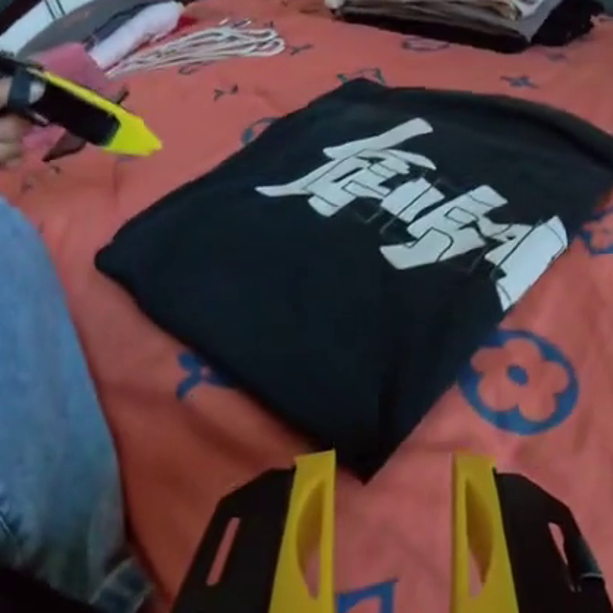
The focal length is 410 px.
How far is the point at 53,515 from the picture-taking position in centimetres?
23.8

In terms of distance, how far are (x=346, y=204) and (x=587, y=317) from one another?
21.6 cm

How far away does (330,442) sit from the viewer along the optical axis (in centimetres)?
24.9

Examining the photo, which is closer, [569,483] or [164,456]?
[569,483]

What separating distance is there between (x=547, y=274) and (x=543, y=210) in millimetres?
62

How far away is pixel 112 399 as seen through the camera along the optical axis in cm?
32.1

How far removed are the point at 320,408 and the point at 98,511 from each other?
0.179m

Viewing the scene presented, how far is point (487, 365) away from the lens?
0.266 m

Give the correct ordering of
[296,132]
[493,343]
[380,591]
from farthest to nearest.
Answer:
[296,132] → [493,343] → [380,591]

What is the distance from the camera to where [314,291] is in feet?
1.033

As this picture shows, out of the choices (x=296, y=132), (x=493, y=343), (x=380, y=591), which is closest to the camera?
(x=380, y=591)

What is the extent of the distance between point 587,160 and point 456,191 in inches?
6.11

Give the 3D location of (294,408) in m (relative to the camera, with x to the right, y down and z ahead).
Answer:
(-0.009, 0.066, 0.268)

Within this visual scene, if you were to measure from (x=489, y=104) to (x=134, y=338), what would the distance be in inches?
17.12

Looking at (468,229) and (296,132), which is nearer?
(468,229)

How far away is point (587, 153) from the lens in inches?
14.49

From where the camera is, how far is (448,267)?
30.5cm

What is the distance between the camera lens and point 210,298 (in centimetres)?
33.4

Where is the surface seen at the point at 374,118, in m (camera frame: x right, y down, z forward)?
(0.066, -0.212, 0.450)

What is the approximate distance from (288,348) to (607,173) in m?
0.361

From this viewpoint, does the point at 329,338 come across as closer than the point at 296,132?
Yes

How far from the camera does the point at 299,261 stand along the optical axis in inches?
13.12

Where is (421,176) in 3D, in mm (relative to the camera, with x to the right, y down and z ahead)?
(98, -122, 372)
